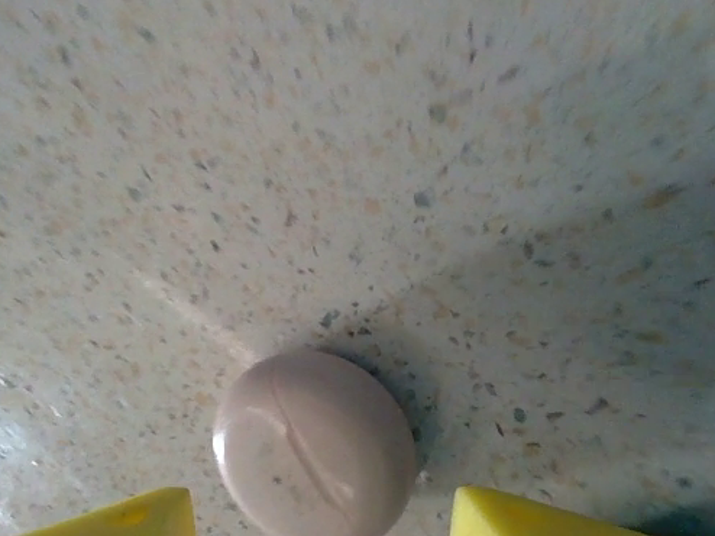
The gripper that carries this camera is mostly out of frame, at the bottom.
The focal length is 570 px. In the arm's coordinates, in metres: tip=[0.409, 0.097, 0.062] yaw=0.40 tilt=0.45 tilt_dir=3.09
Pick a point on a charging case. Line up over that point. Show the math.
Charging case: at (314, 448)
Where the gripper would land: (378, 432)
Offset right in the picture: about -0.013 m
Offset up in the picture: about -0.004 m
Picture right, in the arm's axes = (cos(yaw), sin(yaw)) = (cos(0.40), sin(0.40)) = (0.921, 0.389)
Picture up, in the arm's axes = (-sin(yaw), cos(yaw)) = (-0.389, 0.921)
Move = offset right * picture right + offset up * picture up = -0.013 * (0.921, 0.389) + (-0.004) * (-0.389, 0.921) = (-0.010, -0.009) m
New position = tip + move = (0.409, 0.097) + (-0.010, -0.009) = (0.399, 0.088) m
Distance to move = sqrt((-0.010)^2 + (-0.009)^2) = 0.013 m
Already lined up (within 0.02 m)? 0.013 < 0.02, so yes
